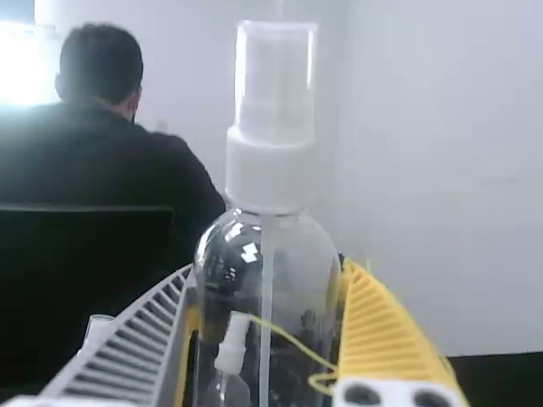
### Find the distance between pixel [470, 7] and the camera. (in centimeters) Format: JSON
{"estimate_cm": 112.7}

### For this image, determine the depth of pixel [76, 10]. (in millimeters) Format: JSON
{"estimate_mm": 1658}

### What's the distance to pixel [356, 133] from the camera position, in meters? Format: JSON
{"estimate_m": 1.520}

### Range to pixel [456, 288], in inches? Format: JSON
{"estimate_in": 43.9}

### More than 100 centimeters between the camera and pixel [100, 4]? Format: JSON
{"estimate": true}

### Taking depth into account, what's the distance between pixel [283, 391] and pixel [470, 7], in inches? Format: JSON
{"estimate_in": 50.4}

